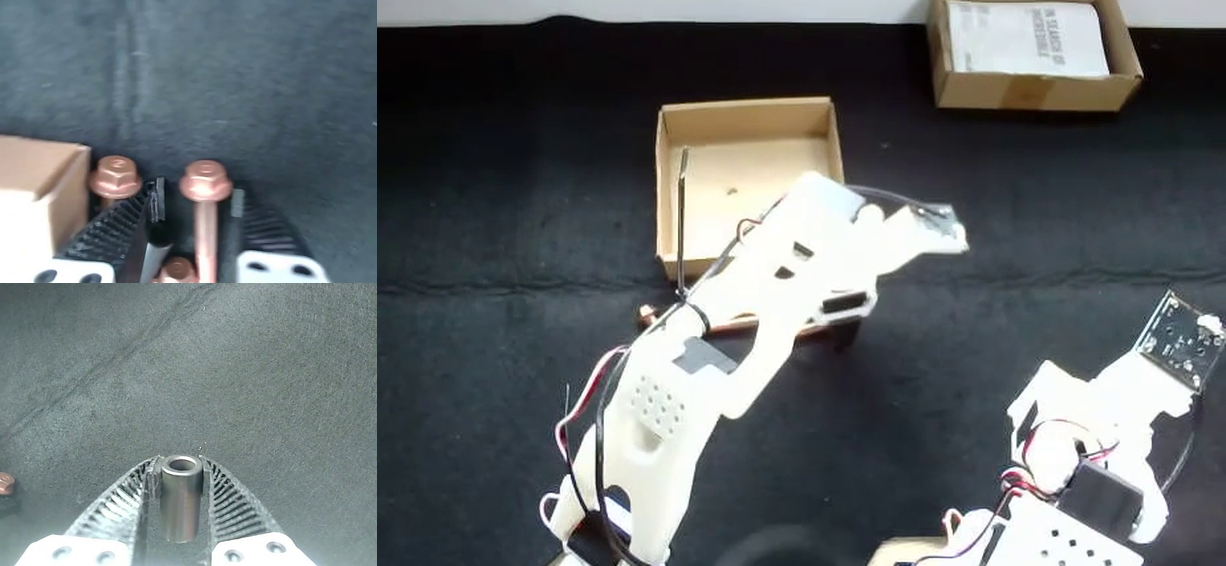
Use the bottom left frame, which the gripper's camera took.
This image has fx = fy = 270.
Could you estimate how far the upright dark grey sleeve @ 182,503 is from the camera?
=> Approximately 12.1 centimeters.
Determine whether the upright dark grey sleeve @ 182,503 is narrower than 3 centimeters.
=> yes
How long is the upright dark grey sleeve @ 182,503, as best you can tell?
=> My estimate is 4.2 centimeters.
